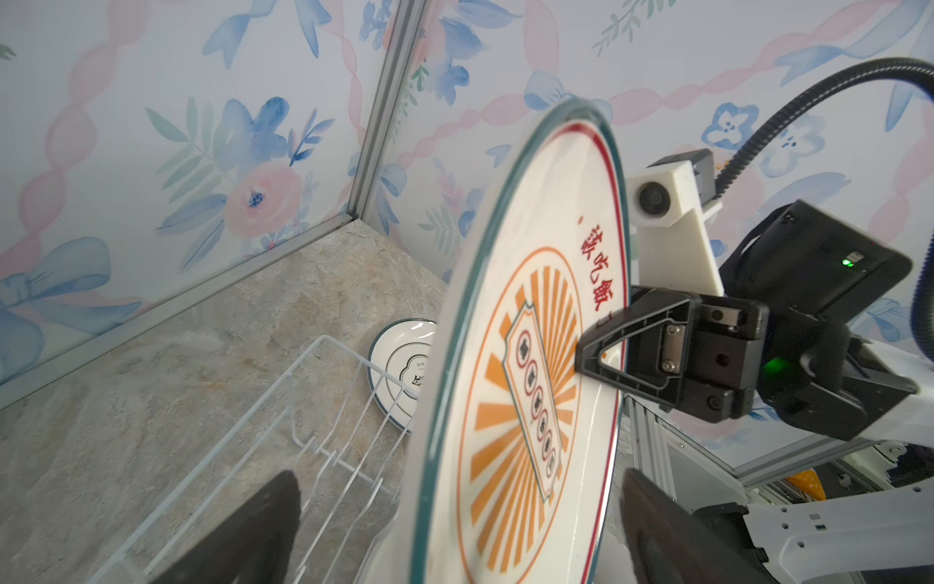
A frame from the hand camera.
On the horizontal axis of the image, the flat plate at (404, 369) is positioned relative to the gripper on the left.
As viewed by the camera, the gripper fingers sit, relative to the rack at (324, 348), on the right.
